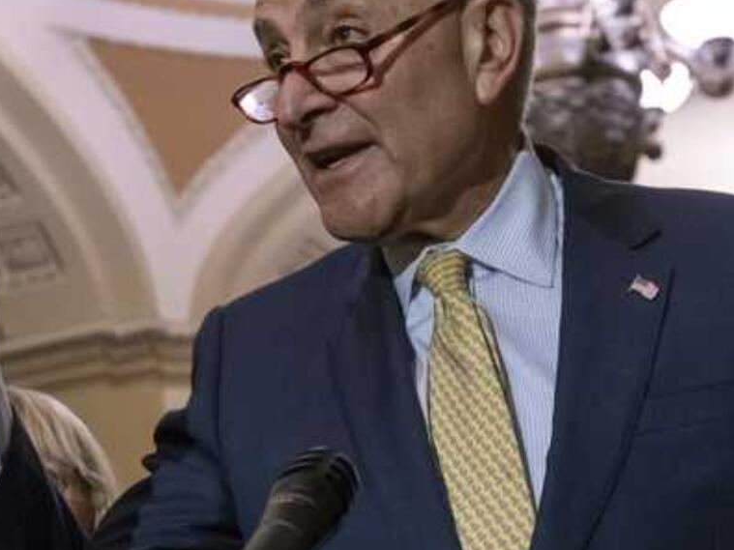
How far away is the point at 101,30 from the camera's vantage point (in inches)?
311

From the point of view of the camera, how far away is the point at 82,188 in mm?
8034

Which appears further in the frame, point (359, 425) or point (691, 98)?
point (691, 98)

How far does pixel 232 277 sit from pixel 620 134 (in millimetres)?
3447

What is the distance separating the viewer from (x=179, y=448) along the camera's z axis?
1.60 meters

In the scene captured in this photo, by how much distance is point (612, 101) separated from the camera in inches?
222

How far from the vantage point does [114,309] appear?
8.27 meters

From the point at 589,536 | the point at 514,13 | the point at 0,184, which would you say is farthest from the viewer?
the point at 0,184

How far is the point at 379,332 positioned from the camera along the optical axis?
1.55 metres

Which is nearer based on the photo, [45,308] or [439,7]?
[439,7]

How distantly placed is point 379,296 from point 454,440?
0.20m

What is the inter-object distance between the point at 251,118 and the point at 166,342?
670 cm

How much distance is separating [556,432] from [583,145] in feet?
14.0

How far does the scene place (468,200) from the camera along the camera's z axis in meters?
1.56

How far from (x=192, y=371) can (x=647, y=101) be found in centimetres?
465

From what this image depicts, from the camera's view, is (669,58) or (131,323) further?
(131,323)

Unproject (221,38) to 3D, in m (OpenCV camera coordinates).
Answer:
(-0.71, -1.15, 8.23)

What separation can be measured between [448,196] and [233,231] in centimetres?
700

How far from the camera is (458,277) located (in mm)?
1534

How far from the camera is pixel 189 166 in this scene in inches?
329

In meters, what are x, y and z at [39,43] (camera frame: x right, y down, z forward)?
(-1.50, -1.06, 7.69)

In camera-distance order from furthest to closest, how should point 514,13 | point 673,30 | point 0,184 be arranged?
point 0,184
point 673,30
point 514,13

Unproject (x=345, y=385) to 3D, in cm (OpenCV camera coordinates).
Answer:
(-2, 10, 151)
